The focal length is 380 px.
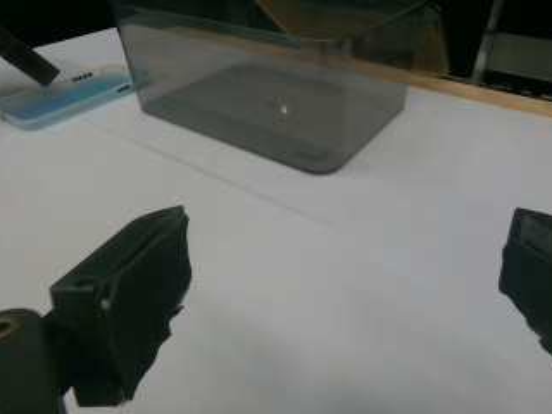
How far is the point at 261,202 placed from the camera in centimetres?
26.0

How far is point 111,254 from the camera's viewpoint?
0.230ft

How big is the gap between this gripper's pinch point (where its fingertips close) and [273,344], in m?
0.091

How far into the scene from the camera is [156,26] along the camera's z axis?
297 mm

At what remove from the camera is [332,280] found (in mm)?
206

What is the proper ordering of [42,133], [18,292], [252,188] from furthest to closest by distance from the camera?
[42,133], [252,188], [18,292]

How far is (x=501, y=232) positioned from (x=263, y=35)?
0.198 m

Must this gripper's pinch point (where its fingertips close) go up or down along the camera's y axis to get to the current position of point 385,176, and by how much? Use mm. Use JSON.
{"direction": "up", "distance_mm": 31}

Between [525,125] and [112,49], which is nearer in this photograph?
[525,125]

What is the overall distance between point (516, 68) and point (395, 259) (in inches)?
61.83

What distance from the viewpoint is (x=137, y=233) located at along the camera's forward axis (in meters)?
0.077

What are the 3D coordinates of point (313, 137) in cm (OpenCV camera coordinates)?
(2.7, -4.9, 26.2)

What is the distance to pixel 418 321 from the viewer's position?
0.600 ft

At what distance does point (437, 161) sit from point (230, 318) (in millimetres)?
206

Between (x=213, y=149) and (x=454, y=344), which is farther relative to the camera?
(x=213, y=149)

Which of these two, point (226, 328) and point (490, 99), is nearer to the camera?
point (226, 328)

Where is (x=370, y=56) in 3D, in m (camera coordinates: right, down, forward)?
(0.066, -0.106, 0.258)

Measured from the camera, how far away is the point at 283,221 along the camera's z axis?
9.63 inches

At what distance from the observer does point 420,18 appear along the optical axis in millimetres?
309

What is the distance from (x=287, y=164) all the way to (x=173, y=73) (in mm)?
122

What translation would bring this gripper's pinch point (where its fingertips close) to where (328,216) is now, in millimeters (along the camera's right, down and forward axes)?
(17, -2, 135)

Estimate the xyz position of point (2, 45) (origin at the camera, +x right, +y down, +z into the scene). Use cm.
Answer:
(-23.9, -14.2, 34.8)

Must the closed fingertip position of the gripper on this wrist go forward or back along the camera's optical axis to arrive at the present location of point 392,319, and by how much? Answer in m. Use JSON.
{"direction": "forward", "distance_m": 0.073}

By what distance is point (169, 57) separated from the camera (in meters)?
0.307

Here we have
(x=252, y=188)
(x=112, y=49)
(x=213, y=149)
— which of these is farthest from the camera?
(x=112, y=49)

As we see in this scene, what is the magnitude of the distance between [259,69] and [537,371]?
0.234 meters

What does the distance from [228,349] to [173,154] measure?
0.186m
